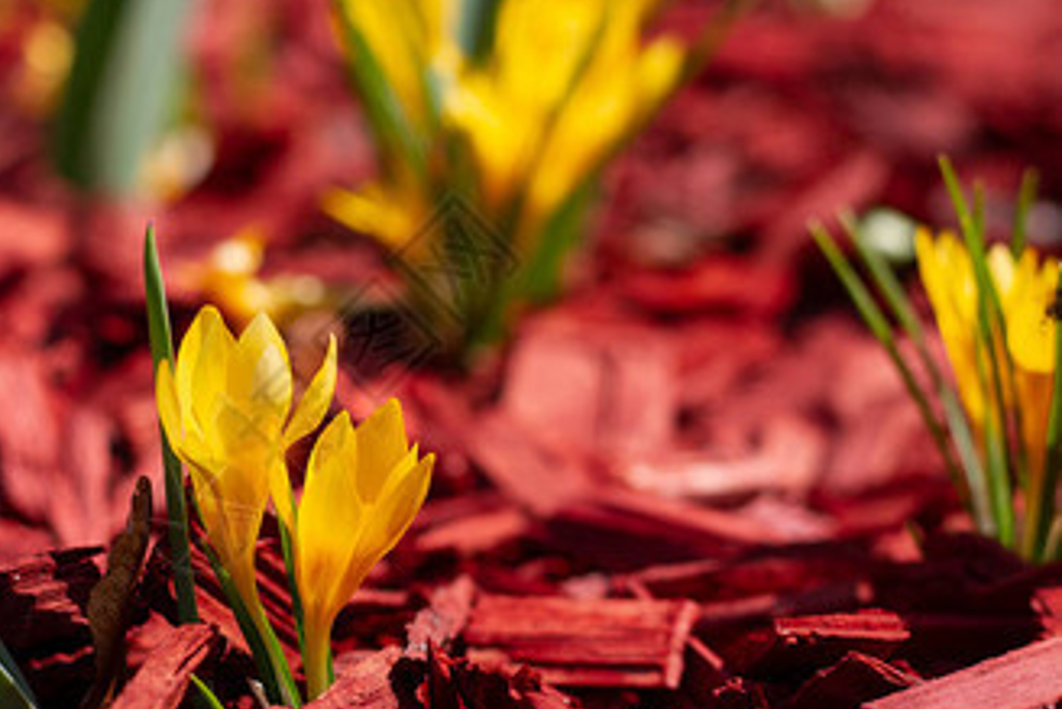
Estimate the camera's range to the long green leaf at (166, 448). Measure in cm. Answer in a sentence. From the viewpoint of this photo, the long green leaf at (166, 448) is 37.7 centimetres away.
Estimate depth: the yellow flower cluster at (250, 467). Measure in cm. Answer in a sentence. The yellow flower cluster at (250, 467) is at a depth of 37.6 centimetres.
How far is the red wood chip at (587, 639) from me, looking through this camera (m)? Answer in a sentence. The red wood chip at (587, 639) has a depth from the camera of 0.457 metres.
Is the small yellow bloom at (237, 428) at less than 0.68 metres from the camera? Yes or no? yes
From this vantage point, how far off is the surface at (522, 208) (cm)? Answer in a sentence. Along the camera's viewing axis, the surface at (522, 208) is 59.9 centimetres out.
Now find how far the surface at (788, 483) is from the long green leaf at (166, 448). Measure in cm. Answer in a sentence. The distance of the long green leaf at (166, 448) from the surface at (788, 483) is about 25.7 centimetres.
